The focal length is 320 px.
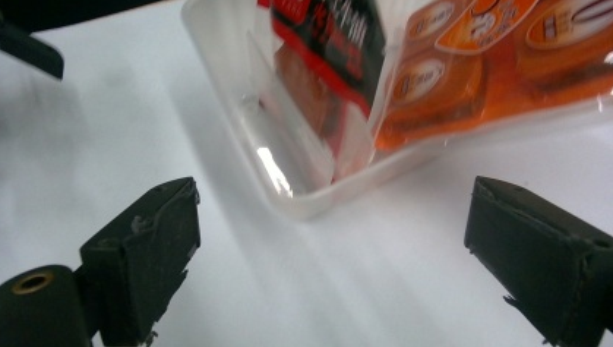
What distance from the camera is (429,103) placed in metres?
0.193

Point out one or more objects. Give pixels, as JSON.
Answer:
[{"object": "clear bin", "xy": [288, 180]}]

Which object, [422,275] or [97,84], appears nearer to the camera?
[422,275]

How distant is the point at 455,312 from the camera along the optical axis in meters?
0.193

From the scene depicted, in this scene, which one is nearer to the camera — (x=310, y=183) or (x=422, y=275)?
(x=422, y=275)

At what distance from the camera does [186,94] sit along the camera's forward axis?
0.280 meters

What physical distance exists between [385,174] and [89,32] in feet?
1.081

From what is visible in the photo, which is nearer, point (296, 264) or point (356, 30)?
point (356, 30)

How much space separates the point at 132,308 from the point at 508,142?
28.2 cm

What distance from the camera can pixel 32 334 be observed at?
0.159 feet

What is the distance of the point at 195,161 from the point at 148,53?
0.142 meters

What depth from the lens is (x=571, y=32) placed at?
14.7 centimetres

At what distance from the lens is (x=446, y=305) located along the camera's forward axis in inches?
7.67

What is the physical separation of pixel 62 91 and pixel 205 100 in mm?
131

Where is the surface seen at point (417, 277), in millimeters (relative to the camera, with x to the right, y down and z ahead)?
(71, 66, 203)

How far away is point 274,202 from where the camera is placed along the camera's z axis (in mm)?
228

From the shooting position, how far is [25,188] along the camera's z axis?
234mm

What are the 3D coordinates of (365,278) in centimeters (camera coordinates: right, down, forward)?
(3.7, 6.7, 20.2)
